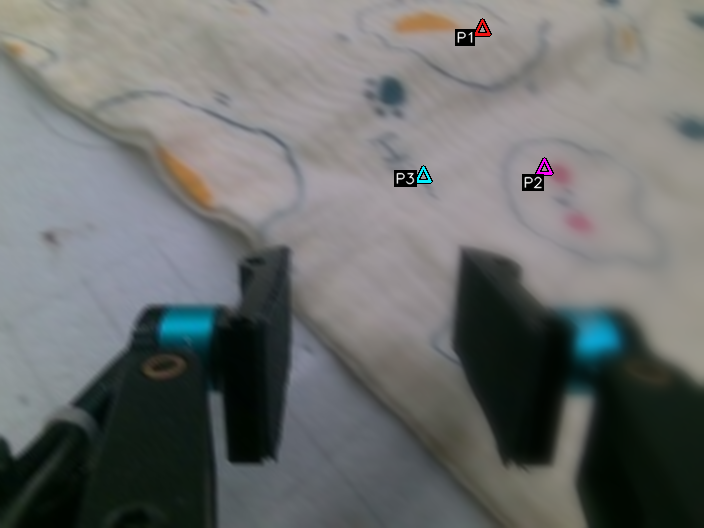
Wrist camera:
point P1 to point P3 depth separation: 5.0 centimetres.
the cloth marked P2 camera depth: 17.0 centimetres.
